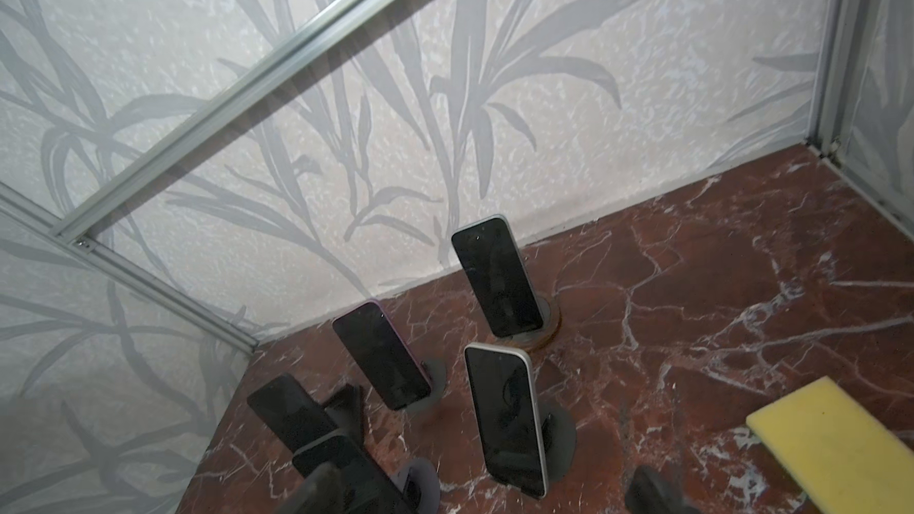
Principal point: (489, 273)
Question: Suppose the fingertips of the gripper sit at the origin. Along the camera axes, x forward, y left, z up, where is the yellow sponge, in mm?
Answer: 159, -272, -83

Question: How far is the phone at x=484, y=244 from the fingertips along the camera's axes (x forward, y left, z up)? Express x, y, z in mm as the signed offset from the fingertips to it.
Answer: 307, -6, 91

